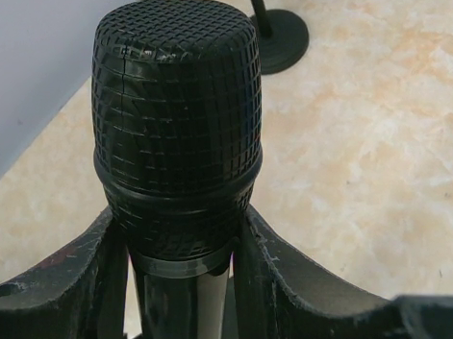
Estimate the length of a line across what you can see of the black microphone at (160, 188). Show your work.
Real size ≈ 3.8 cm
Edges: (104, 189), (252, 187)
Size in the image = sqrt((252 - 104)^2 + (189 - 187)^2) = 148 px
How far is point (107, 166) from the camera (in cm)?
10.1
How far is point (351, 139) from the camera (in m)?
0.503
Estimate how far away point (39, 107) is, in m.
0.740
